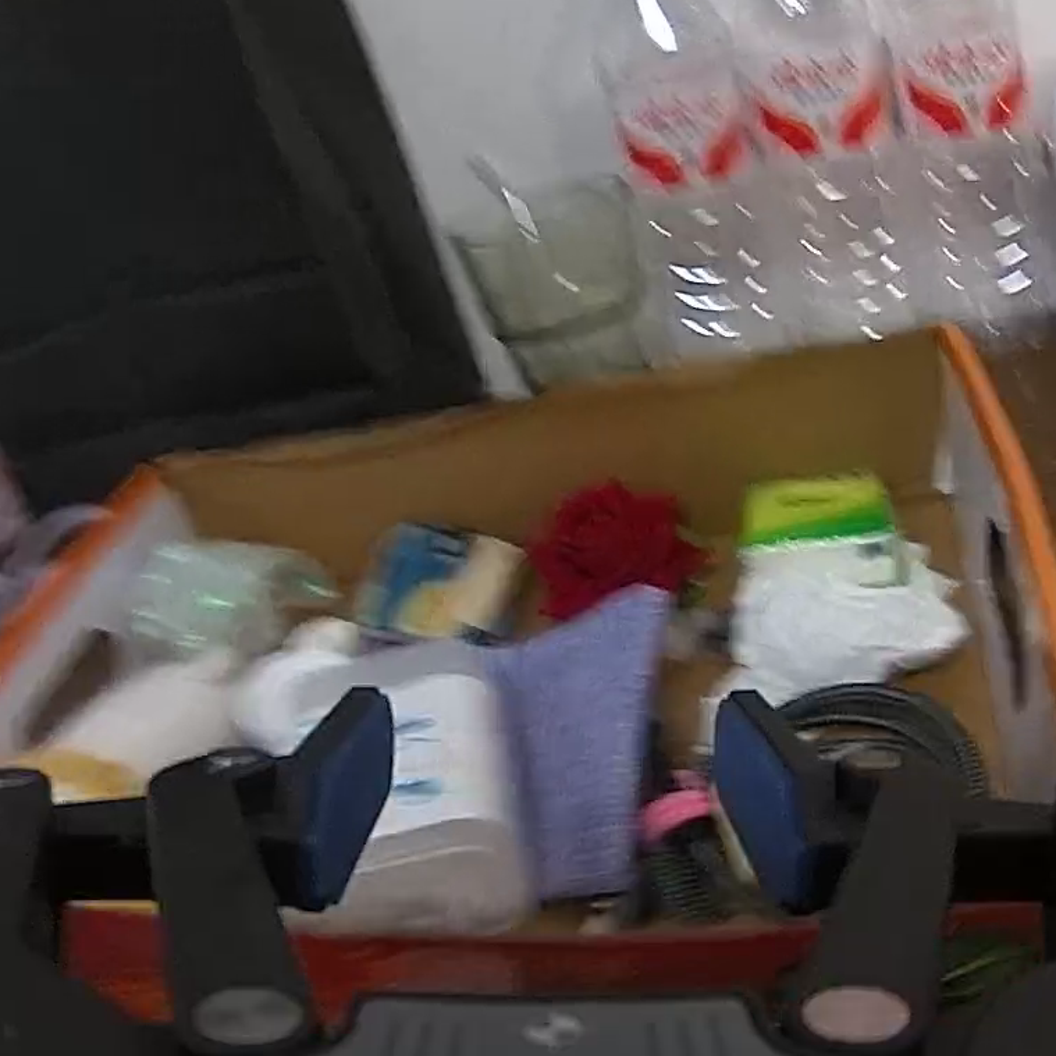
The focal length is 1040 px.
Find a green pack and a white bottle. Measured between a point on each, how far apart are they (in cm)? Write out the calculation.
Green pack: pixel (811, 509), depth ≈ 33.7 cm
White bottle: pixel (443, 802), depth ≈ 24.8 cm
Gap across the image ≈ 13.2 cm
Depth gap = 33.7 - 24.8 = 8.9 cm
Distance = √(gap across the image² + depth gap²) = √(13.2² + 8.9²) = 15.9 cm
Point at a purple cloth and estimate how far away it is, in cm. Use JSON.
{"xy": [589, 718], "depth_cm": 28.4}
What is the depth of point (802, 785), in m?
0.097
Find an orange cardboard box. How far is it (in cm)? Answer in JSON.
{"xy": [1013, 523], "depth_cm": 24.6}
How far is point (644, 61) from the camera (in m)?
0.428
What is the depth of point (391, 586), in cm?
39.3
